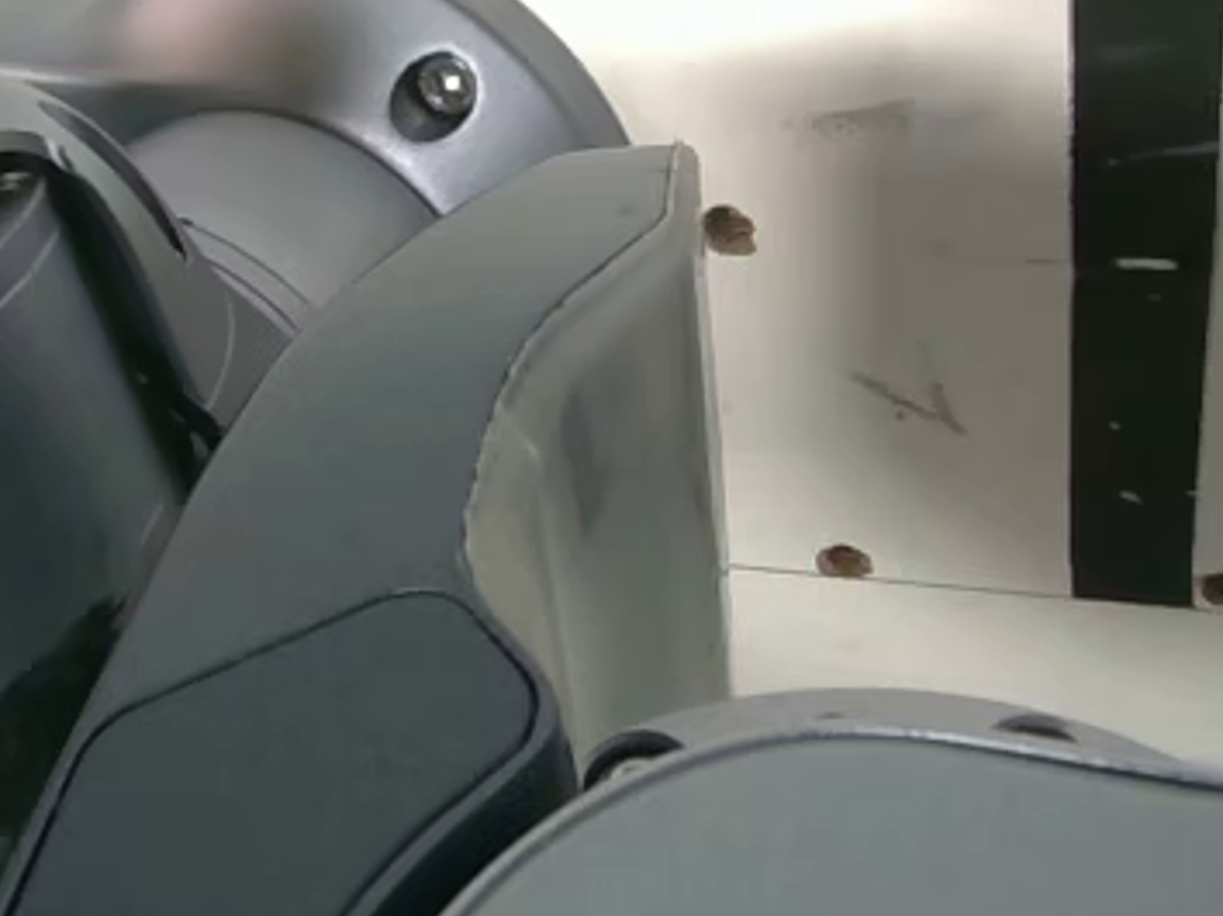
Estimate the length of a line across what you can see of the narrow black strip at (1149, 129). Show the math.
Physical size: about 2.0 cm
Opposite edges: (1072, 125), (1220, 133)
Apparent size = sqrt((1220 - 1072)^2 + (133 - 125)^2) = 148 px
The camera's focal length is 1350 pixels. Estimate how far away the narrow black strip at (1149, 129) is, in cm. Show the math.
Depth = focal length * physical size / apparent size = 1350 * 2.0 / 148 = 18.2 cm
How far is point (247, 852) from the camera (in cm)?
6.3
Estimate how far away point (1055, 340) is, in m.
0.208
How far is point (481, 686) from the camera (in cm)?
6.9
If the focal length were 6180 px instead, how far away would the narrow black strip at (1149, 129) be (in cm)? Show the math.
Depth = focal length * physical size / apparent size = 6180 * 2.0 / 148 = 83.5 cm
